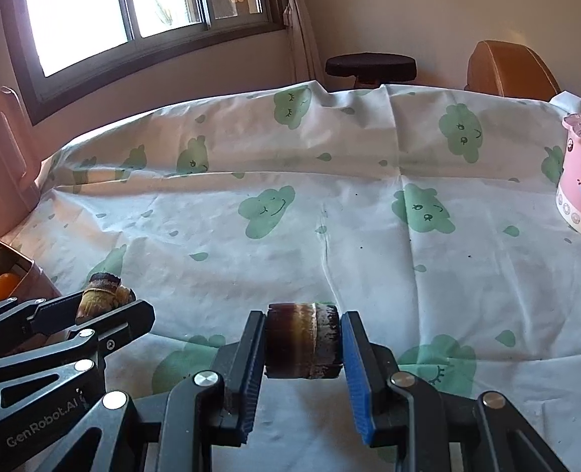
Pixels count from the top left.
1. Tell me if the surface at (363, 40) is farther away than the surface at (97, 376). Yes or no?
Yes
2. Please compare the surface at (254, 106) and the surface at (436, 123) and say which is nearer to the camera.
Pretty sure it's the surface at (436, 123).
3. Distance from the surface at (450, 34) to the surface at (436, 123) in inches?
They're about 83.6 inches apart.
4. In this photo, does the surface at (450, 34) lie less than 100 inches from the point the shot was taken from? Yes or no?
Yes
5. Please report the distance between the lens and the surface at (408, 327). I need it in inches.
I'd estimate 5.8 inches.
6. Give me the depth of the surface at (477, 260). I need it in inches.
6.8 inches or so.
